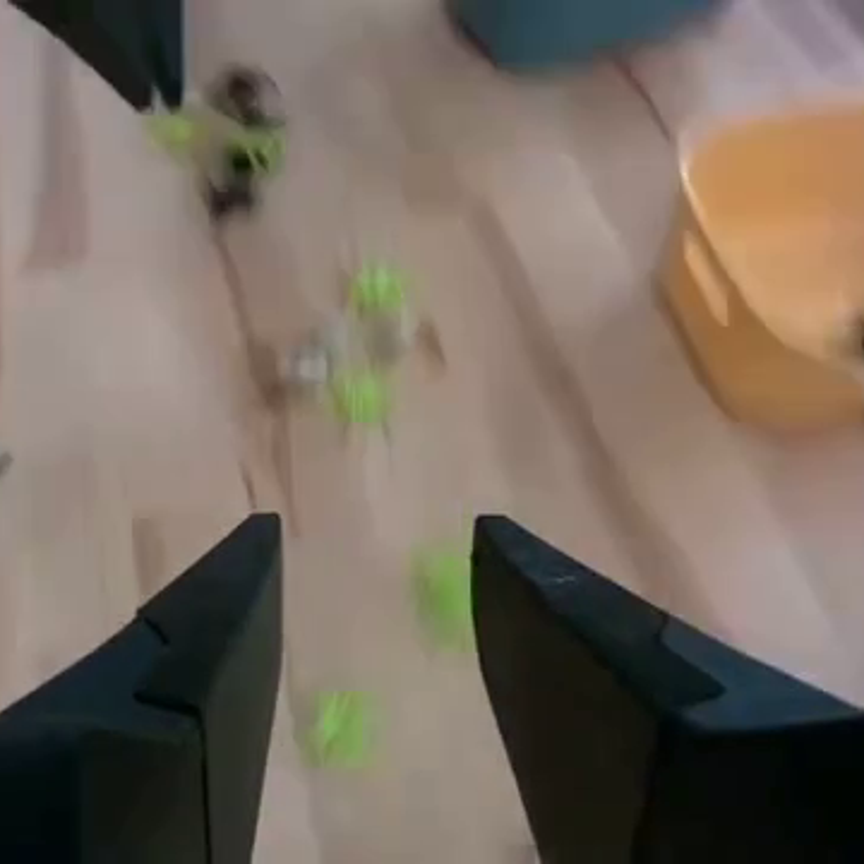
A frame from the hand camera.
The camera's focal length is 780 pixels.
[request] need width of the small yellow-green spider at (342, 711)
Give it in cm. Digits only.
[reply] 1.9
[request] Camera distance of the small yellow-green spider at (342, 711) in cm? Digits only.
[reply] 24.1
